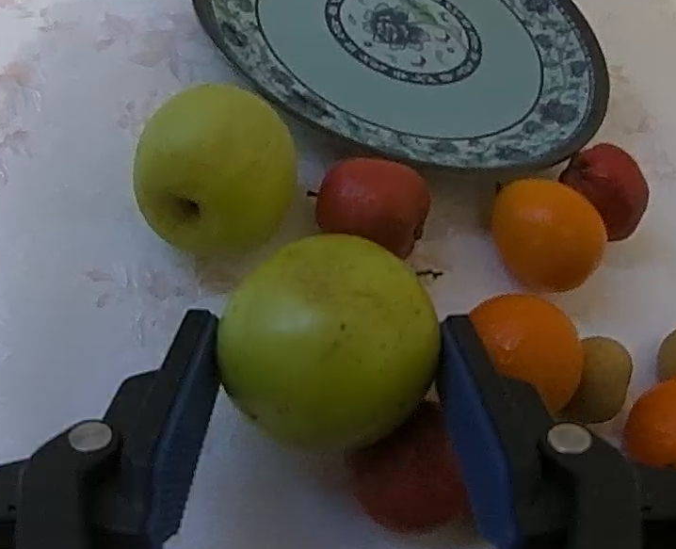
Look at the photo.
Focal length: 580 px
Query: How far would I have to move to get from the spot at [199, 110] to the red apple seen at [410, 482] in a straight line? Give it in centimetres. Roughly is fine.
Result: 10 centimetres
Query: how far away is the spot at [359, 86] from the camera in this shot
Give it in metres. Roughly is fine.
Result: 0.20 metres
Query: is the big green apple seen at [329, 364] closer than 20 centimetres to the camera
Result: yes
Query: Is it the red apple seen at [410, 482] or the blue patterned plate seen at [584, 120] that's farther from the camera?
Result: the blue patterned plate
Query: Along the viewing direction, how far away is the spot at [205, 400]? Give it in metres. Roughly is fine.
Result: 0.11 metres
